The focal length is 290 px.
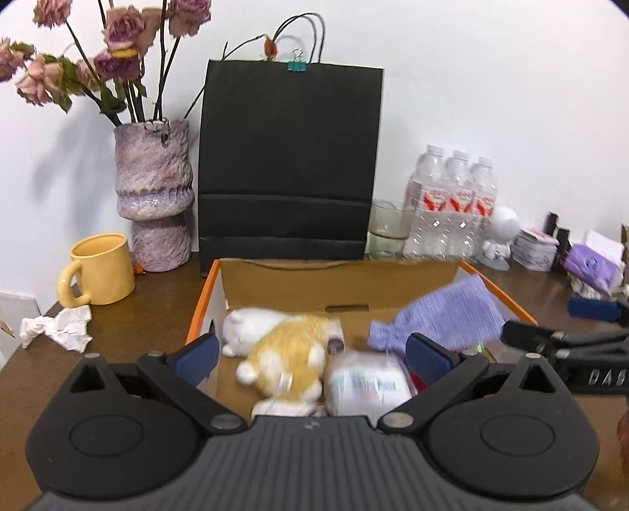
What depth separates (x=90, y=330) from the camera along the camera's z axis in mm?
285

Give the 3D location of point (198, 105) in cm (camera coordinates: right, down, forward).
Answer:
(-19.4, -26.9, 41.9)

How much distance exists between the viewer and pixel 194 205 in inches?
18.95

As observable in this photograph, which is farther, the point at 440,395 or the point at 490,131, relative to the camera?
the point at 490,131

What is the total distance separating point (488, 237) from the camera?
0.565m

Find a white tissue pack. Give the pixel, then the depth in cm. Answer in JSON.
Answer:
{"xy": [365, 385], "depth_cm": 20.7}

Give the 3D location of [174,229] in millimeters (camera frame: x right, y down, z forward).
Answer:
(-222, -55, 432)

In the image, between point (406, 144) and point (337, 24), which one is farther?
point (406, 144)

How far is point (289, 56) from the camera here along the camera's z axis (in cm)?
41.4

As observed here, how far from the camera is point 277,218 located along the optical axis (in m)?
0.421

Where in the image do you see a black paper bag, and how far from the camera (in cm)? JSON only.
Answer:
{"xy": [291, 165], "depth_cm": 39.4}

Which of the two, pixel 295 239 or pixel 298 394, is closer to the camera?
pixel 298 394

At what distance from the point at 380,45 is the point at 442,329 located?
0.486 metres

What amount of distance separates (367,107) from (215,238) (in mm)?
290

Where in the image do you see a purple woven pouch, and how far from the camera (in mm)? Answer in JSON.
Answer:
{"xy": [444, 318], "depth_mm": 269}

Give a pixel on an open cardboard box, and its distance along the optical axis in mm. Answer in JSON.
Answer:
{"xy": [337, 283], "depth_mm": 365}

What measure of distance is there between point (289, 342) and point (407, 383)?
0.333ft

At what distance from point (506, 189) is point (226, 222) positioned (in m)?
0.606

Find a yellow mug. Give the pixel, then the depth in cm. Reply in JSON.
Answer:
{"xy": [98, 271], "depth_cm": 31.5}

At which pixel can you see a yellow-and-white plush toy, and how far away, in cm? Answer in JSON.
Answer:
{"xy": [291, 353], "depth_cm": 20.1}

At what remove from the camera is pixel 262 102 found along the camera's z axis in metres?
0.357

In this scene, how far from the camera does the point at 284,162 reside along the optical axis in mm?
391

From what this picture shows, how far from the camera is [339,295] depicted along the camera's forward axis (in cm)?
37.3
